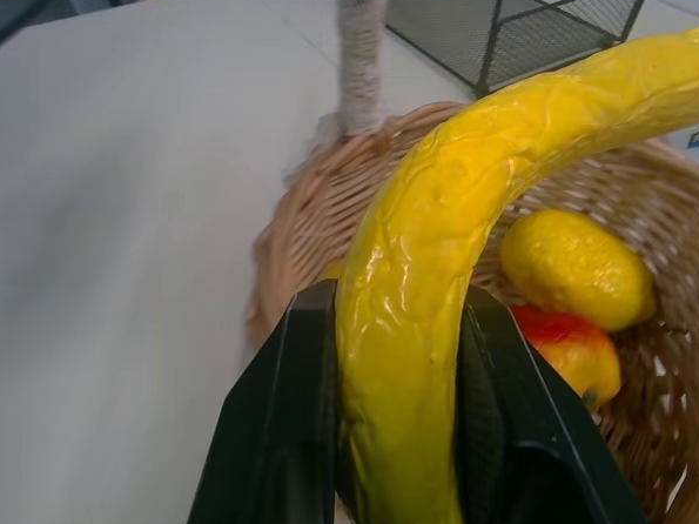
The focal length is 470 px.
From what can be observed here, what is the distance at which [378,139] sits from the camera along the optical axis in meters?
0.20

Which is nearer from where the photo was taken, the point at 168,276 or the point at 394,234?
the point at 394,234

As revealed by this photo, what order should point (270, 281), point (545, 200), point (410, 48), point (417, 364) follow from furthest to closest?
1. point (410, 48)
2. point (545, 200)
3. point (270, 281)
4. point (417, 364)

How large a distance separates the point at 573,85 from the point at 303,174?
0.412 ft

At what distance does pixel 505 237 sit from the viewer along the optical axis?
228 millimetres

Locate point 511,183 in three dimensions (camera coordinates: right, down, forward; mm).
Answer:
(27, -13, 76)

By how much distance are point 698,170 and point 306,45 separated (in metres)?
0.37

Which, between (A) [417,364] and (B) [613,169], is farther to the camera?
(B) [613,169]

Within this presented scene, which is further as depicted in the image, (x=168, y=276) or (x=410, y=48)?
(x=410, y=48)

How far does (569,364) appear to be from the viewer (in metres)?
0.19

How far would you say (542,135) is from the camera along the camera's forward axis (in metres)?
0.08

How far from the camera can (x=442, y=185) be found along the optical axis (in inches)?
2.80

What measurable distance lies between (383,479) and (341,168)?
15.3cm

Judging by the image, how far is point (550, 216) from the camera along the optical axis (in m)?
0.22

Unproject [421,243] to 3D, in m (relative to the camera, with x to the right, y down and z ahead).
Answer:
(0.011, -0.003, 0.069)

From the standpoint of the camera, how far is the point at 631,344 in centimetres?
21.8

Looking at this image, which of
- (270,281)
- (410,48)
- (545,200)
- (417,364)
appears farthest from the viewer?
(410,48)

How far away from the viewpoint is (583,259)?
0.20m

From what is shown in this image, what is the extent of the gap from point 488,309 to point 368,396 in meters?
0.03

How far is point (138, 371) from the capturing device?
0.836ft

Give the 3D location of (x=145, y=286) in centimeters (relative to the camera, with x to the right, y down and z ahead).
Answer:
(-12.8, 1.5, 28.9)
